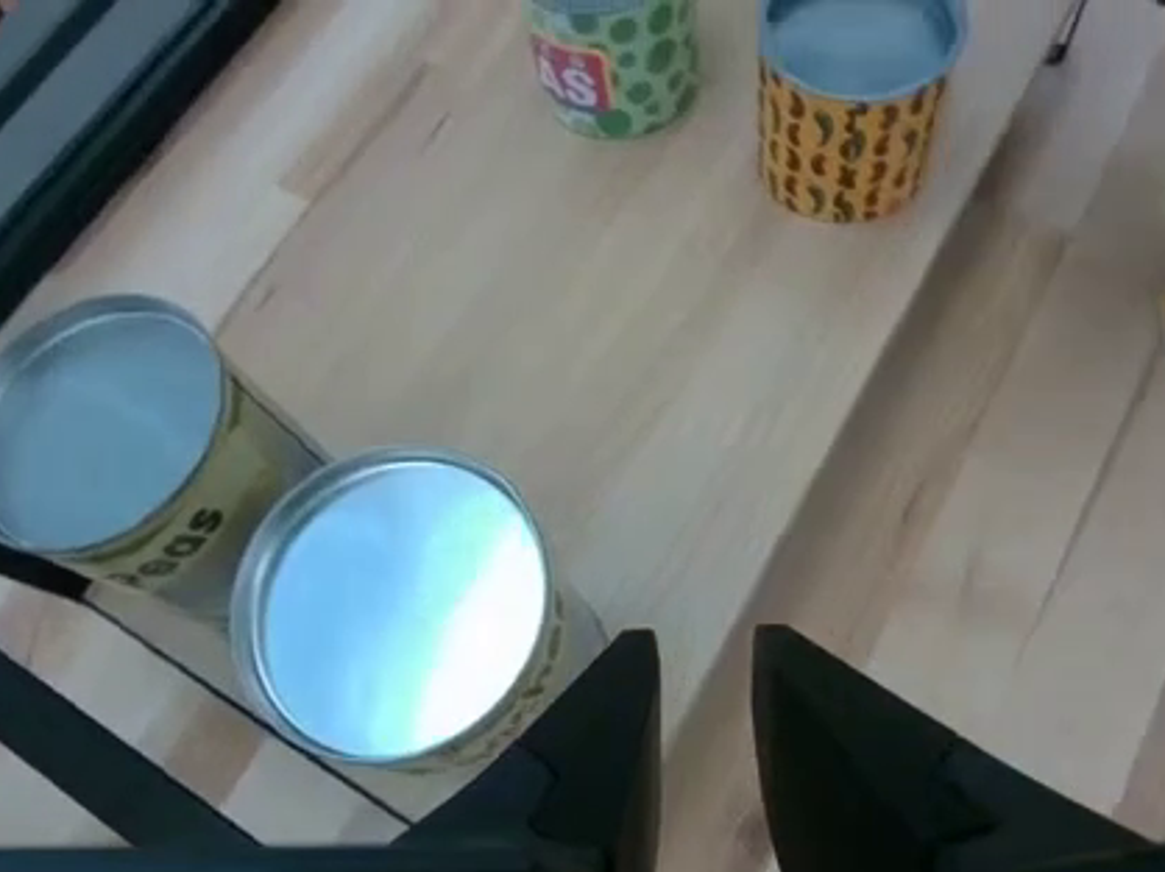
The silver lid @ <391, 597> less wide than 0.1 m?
Yep.
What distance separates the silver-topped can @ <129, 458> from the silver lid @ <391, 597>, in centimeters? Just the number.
8
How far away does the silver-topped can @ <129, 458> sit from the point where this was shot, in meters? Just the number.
0.21
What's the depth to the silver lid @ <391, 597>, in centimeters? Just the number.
19
